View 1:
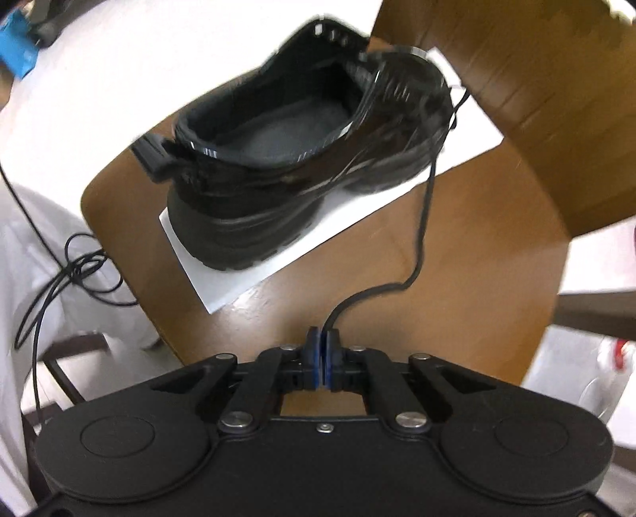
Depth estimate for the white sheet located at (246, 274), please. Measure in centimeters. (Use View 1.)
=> 19.1 centimetres.
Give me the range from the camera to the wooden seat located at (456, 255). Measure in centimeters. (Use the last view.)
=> 22.3 centimetres.
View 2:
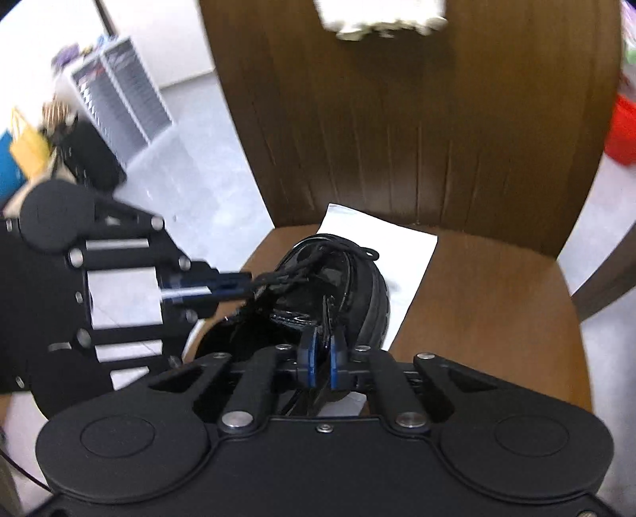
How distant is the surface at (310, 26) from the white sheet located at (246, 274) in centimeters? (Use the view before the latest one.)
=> 16.1 centimetres.
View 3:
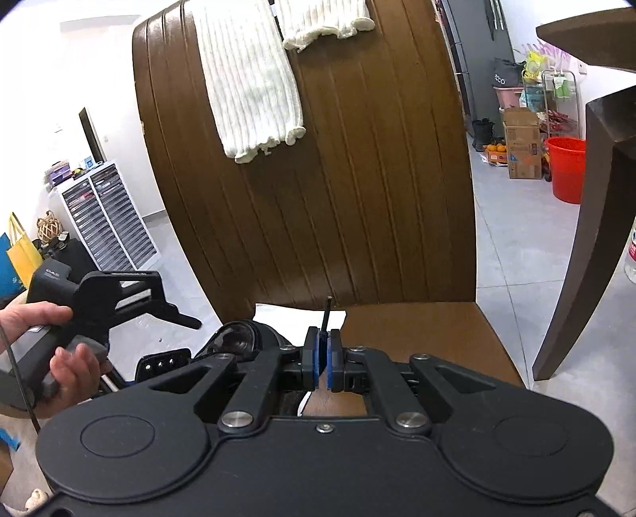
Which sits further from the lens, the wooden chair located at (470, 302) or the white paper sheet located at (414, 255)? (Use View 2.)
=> The white paper sheet.
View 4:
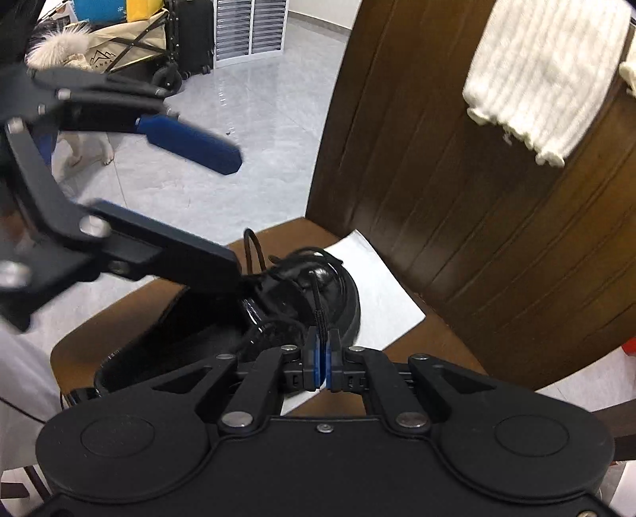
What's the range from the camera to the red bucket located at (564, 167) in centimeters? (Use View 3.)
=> 98.7 centimetres.
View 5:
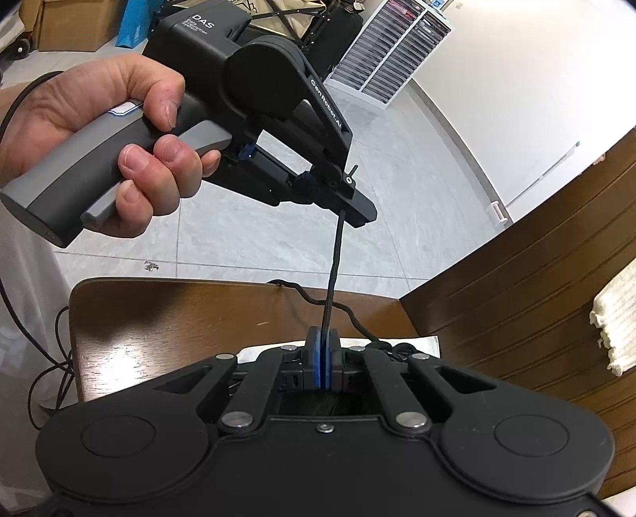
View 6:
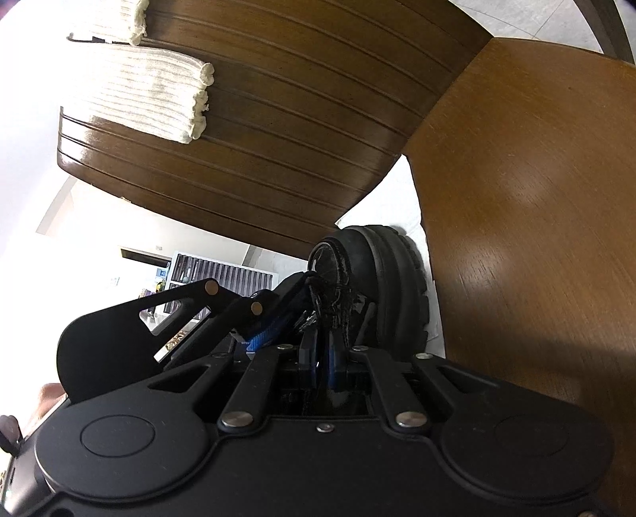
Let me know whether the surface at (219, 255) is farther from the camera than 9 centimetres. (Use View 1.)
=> Yes.
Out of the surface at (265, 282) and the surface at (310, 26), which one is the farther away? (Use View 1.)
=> The surface at (265, 282).
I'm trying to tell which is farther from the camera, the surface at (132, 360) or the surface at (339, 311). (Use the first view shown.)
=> The surface at (132, 360).
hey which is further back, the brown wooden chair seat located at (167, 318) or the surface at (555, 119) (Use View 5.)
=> The surface at (555, 119).
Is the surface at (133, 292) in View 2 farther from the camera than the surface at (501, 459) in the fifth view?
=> Yes.
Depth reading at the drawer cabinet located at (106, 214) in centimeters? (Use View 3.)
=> 165.2 centimetres.
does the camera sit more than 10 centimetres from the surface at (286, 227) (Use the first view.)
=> Yes.
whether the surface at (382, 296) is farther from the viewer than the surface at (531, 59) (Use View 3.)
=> No.
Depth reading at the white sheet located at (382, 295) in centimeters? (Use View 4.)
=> 35.6 centimetres.
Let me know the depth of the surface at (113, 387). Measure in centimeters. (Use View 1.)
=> 55.0 centimetres.
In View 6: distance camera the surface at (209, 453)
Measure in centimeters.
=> 4.5 centimetres.
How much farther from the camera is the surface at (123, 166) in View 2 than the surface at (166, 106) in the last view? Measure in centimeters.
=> 125.8 centimetres.
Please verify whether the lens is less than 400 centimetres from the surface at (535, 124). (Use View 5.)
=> Yes.
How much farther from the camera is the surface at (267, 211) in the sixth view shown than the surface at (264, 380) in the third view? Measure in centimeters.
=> 29.9 centimetres.
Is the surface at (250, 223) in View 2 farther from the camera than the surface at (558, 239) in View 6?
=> Yes.
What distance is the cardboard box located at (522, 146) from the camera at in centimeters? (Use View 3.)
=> 130.6 centimetres.
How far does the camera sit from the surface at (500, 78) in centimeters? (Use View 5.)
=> 187.3 centimetres.
